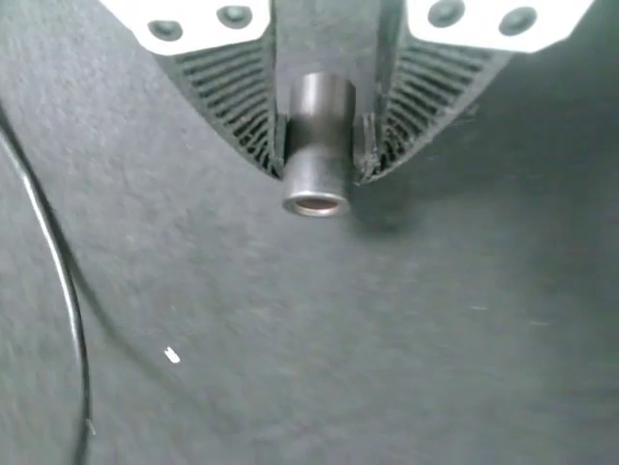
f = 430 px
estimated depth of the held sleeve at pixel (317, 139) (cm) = 11.6
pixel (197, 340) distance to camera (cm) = 16.4
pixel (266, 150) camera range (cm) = 11.4
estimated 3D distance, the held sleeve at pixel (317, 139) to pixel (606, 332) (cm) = 12.2
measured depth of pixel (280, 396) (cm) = 16.2
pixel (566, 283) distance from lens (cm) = 15.0
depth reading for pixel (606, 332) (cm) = 15.0
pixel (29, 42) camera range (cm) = 16.1
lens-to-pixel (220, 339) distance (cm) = 16.3
